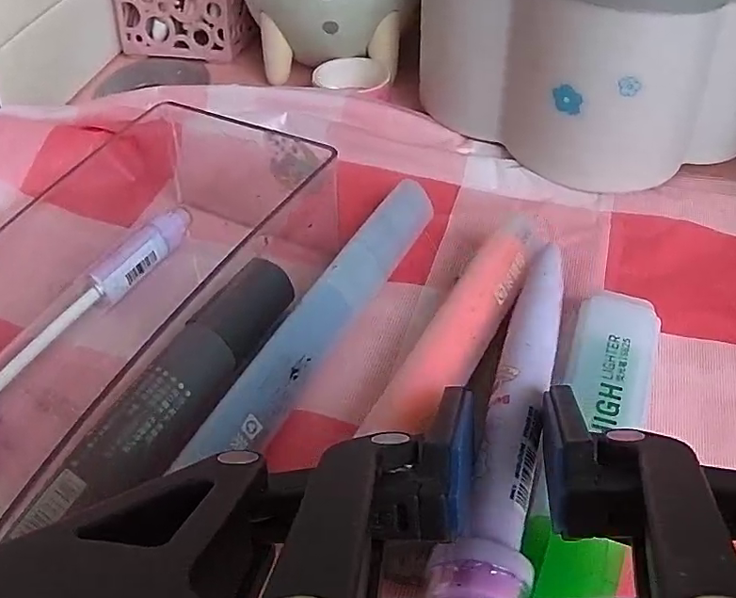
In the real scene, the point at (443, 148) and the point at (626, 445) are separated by 195 millimetres, point to point.
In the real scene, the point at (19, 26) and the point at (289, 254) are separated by 170 millimetres, point to point.
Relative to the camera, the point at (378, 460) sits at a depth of 102 millimetres.
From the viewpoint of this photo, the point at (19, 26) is 270 millimetres away.
